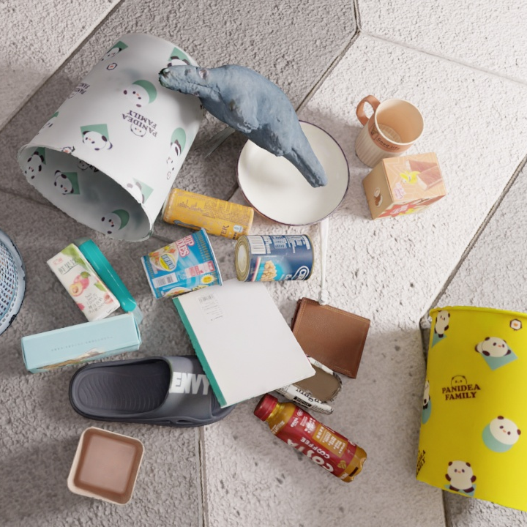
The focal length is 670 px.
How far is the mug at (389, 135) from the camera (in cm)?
113.5
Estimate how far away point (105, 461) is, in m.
0.916
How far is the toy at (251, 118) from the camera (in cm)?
102.4
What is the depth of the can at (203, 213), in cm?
109.6
